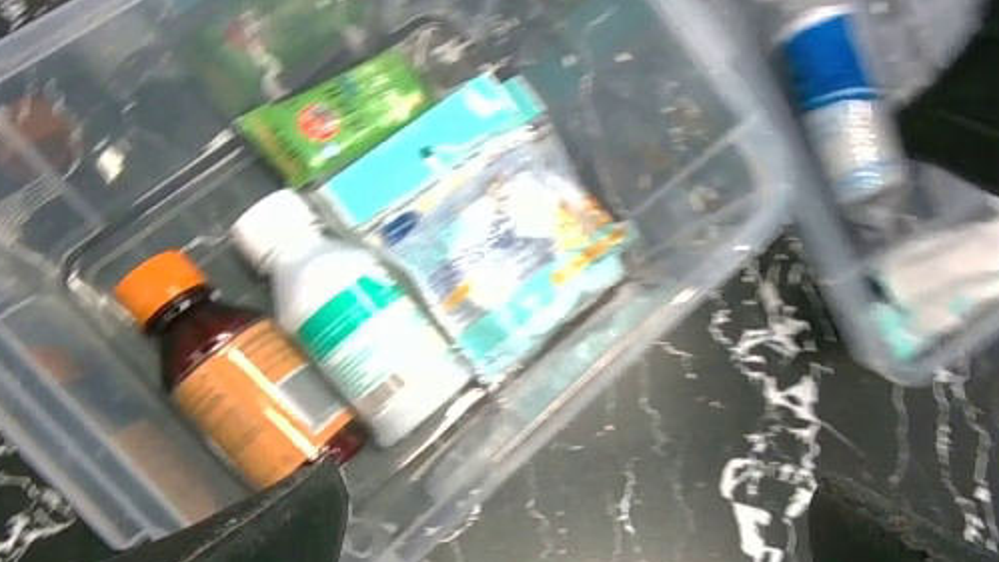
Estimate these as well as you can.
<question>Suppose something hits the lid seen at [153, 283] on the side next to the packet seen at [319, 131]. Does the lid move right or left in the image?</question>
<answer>left</answer>
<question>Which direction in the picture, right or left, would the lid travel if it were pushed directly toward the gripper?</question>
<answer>right</answer>
